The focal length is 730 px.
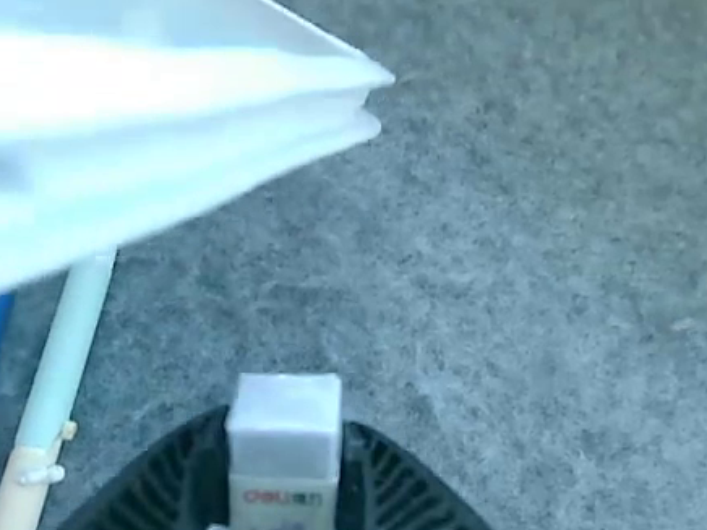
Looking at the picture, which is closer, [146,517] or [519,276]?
[146,517]

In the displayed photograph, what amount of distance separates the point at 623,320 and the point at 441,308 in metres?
0.059

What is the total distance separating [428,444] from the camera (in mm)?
214

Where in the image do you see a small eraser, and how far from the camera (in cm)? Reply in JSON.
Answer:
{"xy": [282, 509], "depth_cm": 11.6}

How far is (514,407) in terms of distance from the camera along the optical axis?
0.222 m

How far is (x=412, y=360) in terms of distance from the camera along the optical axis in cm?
22.4

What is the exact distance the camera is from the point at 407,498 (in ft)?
0.346

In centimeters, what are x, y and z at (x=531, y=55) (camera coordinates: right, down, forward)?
(6.6, -7.8, 28.1)

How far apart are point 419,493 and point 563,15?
239 millimetres

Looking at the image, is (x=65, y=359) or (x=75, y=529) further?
(x=65, y=359)

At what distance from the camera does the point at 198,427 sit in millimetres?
119

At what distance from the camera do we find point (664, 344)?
23.6cm

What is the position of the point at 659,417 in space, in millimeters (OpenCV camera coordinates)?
(93, 47, 226)

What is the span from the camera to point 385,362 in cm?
22.3

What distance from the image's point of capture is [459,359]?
0.742ft

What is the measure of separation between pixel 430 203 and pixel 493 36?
0.261 feet

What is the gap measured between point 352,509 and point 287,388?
22 mm
